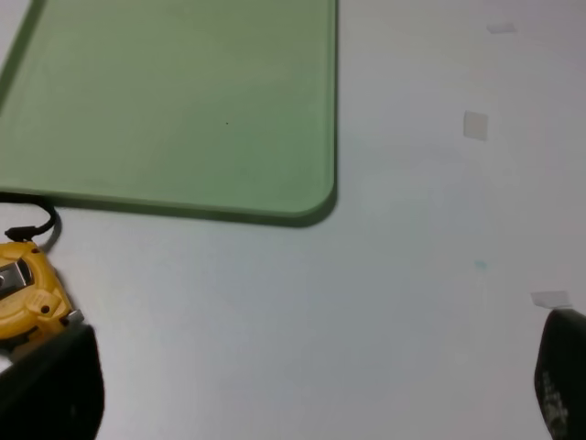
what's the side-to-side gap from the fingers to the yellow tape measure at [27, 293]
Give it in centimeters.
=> Should be 16.5 cm to the left.
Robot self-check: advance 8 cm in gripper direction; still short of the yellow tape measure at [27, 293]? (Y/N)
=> Y
